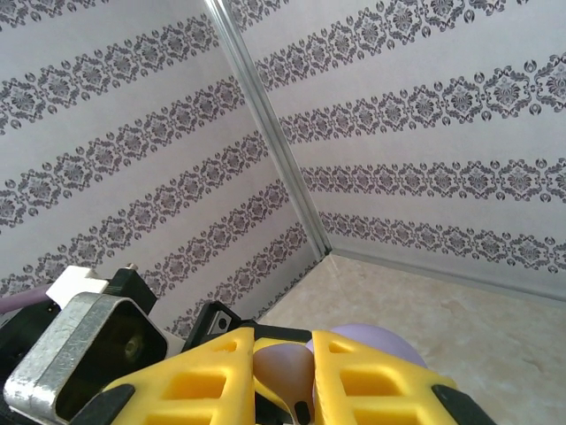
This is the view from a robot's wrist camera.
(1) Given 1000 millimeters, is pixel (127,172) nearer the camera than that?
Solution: yes
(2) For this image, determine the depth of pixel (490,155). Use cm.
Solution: ~52.4 centimeters
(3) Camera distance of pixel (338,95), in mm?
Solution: ~670 millimeters
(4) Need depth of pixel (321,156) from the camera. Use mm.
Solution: ~806 millimeters
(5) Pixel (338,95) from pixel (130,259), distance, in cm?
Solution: ~52.5 centimeters
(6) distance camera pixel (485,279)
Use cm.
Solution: ~65.0 centimeters
